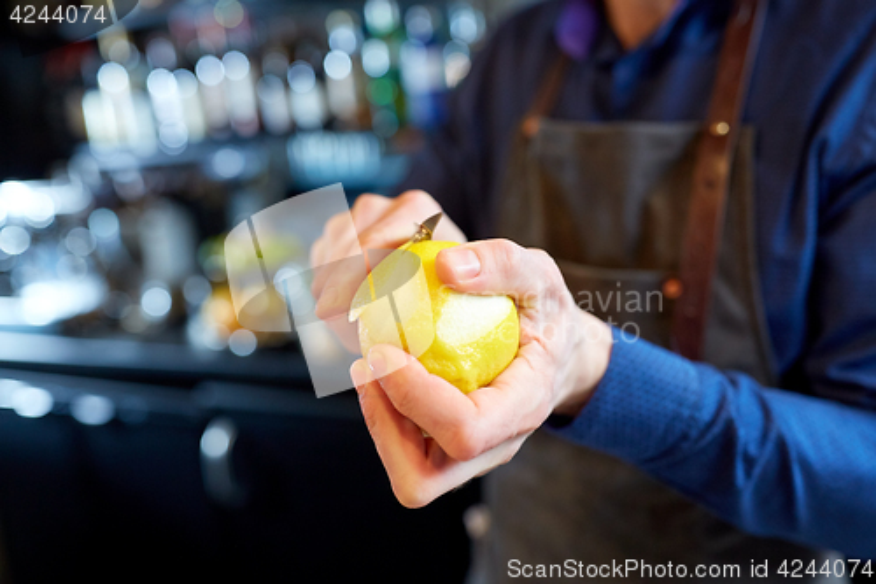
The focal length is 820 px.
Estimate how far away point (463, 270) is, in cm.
38.5
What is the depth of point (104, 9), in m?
0.56
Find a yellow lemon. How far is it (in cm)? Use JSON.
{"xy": [435, 318], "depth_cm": 40.2}
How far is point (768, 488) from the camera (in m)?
0.57
